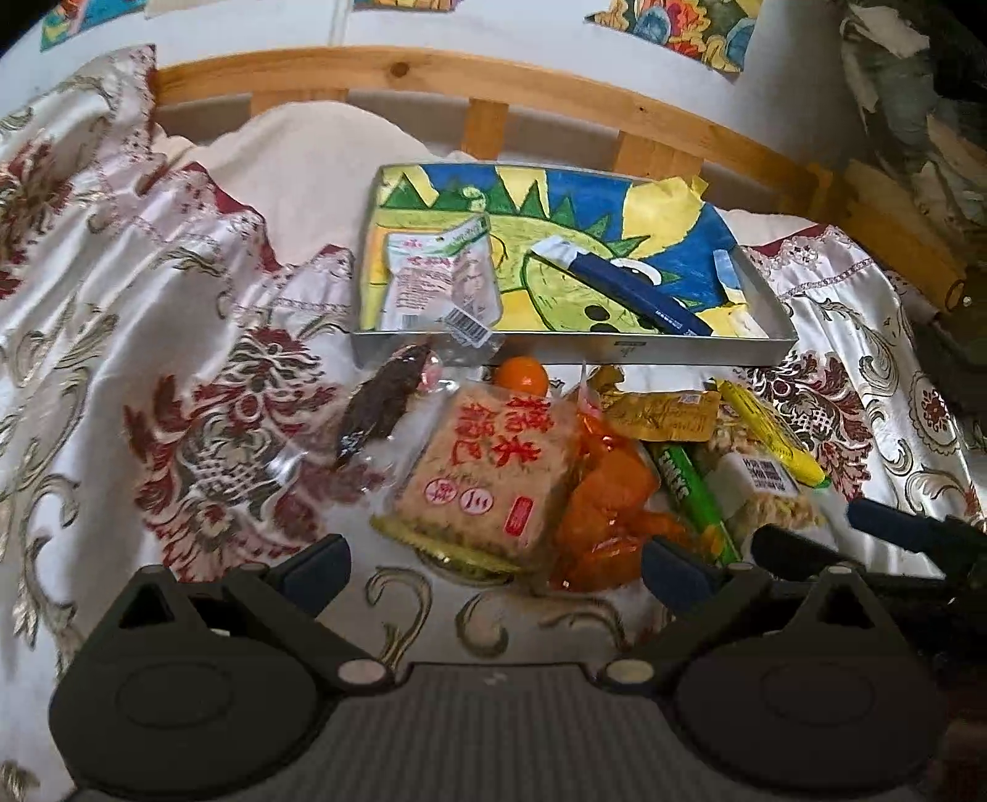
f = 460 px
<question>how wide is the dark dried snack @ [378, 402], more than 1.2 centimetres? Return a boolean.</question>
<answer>True</answer>
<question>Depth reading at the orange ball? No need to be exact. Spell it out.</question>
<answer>Twenty-eight centimetres.</answer>
